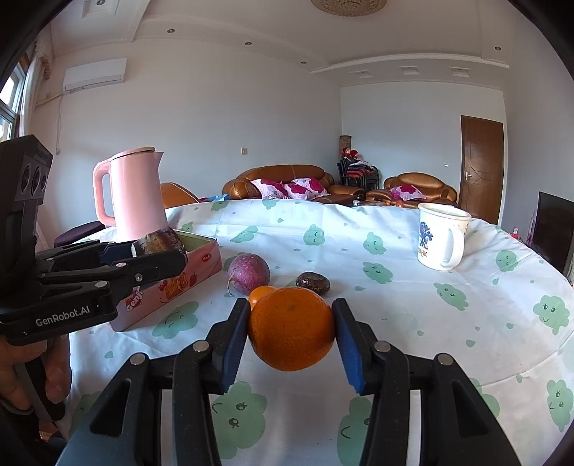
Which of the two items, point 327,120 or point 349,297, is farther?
point 327,120

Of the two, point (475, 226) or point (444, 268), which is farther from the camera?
point (475, 226)

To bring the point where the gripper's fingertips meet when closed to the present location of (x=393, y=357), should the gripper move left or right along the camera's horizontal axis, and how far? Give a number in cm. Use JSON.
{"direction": "right", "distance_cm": 3.6}

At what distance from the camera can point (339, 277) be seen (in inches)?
11.73

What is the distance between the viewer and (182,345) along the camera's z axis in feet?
0.588

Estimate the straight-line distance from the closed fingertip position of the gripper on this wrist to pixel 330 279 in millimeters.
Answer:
176

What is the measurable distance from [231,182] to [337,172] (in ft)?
8.360

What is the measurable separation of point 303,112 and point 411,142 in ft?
6.952

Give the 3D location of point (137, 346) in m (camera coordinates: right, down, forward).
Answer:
(-0.154, 0.101, 0.167)

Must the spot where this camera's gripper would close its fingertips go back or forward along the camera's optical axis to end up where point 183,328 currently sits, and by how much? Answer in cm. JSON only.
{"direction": "forward", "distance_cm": 7.2}

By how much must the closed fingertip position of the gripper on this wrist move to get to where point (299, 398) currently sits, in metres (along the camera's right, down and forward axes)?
(0.006, 0.074, 0.005)

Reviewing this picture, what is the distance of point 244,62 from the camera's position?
2397 millimetres

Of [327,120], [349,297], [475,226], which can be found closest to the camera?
[349,297]

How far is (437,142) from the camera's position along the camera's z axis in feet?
9.947

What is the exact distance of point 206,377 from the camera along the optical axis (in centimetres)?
6.2

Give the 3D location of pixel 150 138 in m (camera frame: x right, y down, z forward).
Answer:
(-1.603, -1.253, 1.937)

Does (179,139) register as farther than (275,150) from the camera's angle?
No

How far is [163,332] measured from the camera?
0.193 metres

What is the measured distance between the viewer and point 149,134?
190.6cm

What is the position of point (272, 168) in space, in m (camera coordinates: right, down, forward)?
(-0.246, -1.141, 3.071)

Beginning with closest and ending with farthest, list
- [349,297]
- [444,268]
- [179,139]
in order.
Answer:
1. [349,297]
2. [444,268]
3. [179,139]

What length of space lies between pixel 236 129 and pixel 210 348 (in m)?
3.204

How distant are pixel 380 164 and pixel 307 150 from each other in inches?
59.88

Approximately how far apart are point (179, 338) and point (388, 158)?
4574 millimetres

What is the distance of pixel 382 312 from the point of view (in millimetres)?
221

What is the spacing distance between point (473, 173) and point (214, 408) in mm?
4478

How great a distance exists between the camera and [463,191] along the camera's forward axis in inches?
117.24
